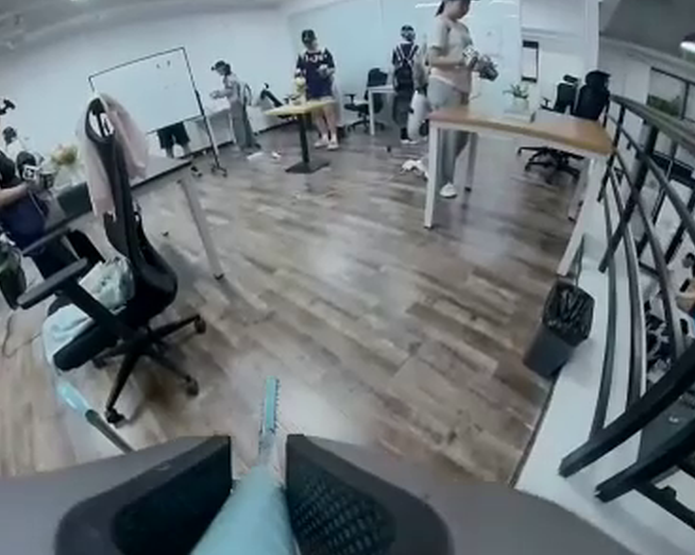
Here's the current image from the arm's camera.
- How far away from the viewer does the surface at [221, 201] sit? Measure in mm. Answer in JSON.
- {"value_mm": 2775}
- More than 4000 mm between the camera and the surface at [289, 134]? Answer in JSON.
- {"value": true}
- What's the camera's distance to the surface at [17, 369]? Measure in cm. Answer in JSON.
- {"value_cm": 100.9}
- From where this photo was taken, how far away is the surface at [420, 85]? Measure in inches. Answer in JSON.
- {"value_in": 82.1}
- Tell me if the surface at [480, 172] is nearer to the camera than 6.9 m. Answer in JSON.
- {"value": true}
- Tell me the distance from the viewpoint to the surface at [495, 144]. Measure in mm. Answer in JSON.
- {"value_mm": 4033}
